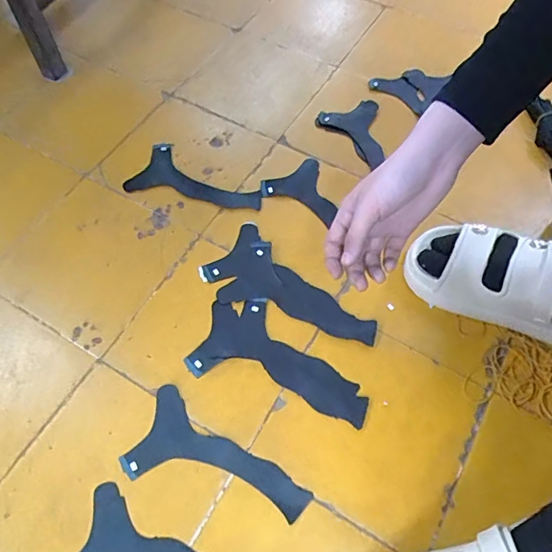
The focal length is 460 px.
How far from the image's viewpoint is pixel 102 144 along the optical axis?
34.19 inches

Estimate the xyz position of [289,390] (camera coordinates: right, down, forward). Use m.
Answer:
(0.015, 0.127, 0.517)

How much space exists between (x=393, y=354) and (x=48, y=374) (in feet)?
1.294

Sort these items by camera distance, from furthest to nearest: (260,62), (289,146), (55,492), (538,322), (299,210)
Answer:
(260,62), (289,146), (299,210), (538,322), (55,492)

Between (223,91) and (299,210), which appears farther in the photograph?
(223,91)

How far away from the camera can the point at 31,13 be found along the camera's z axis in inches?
27.64

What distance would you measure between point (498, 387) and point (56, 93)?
79.0 centimetres

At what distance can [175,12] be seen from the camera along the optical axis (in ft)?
2.852

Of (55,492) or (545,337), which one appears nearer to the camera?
(55,492)

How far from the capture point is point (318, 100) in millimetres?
736

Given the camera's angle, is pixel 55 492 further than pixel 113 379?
No

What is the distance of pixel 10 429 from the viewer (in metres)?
0.498

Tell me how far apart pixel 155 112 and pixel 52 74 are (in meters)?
0.209

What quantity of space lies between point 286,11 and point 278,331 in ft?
2.047

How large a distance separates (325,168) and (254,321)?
0.253m

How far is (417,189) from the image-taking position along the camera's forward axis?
39.4 cm

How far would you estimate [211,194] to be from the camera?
64.6cm

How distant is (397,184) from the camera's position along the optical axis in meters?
0.391

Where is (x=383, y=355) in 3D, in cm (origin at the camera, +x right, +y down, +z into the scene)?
(12.4, 9.2, 53.7)

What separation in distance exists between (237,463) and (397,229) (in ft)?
0.942

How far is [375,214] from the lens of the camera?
39.6cm

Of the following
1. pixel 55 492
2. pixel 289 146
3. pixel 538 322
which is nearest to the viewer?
pixel 55 492

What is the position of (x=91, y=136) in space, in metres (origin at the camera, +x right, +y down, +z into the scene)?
(-0.336, -0.254, 0.847)
